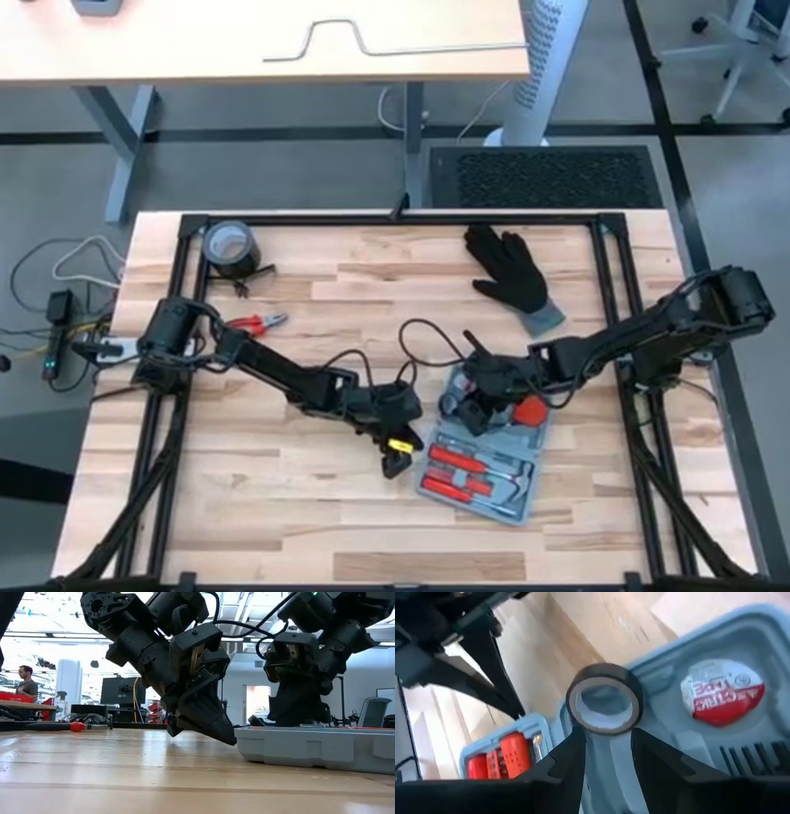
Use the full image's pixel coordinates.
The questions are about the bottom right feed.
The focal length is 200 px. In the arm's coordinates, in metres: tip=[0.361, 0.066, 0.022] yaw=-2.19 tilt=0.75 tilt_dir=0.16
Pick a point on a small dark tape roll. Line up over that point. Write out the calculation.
Small dark tape roll: pixel (604, 707)
Where the gripper would land: (619, 738)
Gap right in the image ≈ -0.010 m
Gap up in the image ≈ 0.019 m
Image right, in the arm's axes = (cos(yaw), sin(yaw)) = (cos(-2.19), sin(-2.19)) = (-0.580, -0.814)
Image up, in the arm's axes = (-sin(yaw), cos(yaw)) = (0.814, -0.580)
Move = gap right · image right + gap up · image up = -0.010 · (-0.580, -0.814) + 0.019 · (0.814, -0.580) = (0.021, -0.003) m
New position = tip + move = (0.361, 0.066) + (0.021, -0.003) = (0.382, 0.063) m
Distance to move = √(0.021² + (-0.003)²) = 0.021 m
Lined up before moving (within 0.02 m)? 0.021 ≥ 0.02, so no
